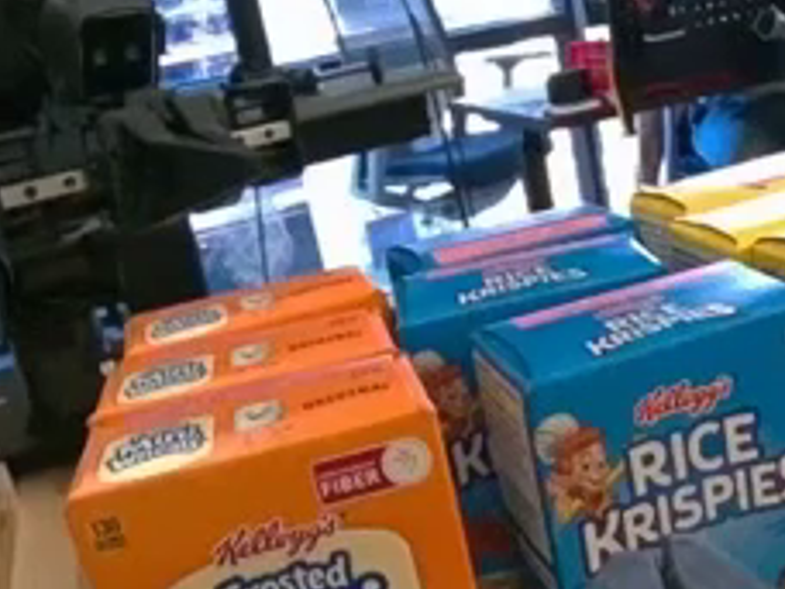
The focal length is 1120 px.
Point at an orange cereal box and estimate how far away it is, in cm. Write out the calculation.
Position in the image: (235, 315)
Edge pixels: (128, 334), (375, 289)
Apparent size = √((375 - 128)² + (334 - 289)²) = 251 px
True size ≈ 7.1 cm
Distance from the camera = focal length · true size / apparent size = 1120 · 7.1 / 251 = 31.7 cm
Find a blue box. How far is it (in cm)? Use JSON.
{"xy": [463, 297], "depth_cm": 28.8}
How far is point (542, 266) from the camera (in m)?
0.30
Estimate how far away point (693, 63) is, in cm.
254.9
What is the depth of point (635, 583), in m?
0.09
